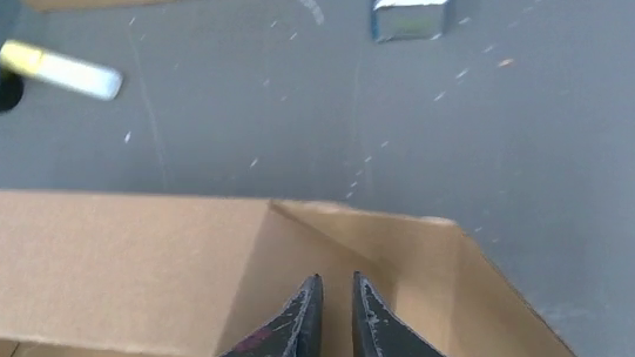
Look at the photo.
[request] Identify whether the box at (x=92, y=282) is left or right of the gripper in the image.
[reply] Looks like left.
